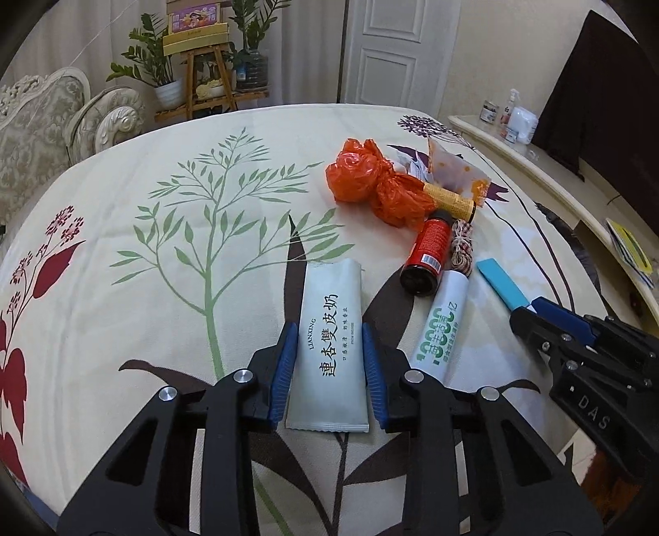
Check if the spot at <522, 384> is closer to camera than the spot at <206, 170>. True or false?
true
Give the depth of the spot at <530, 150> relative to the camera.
Maybe 76.0 cm.
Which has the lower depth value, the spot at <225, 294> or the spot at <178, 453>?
The spot at <178, 453>, it seems.
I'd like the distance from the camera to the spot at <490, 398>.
I'd estimate 6.2 cm.
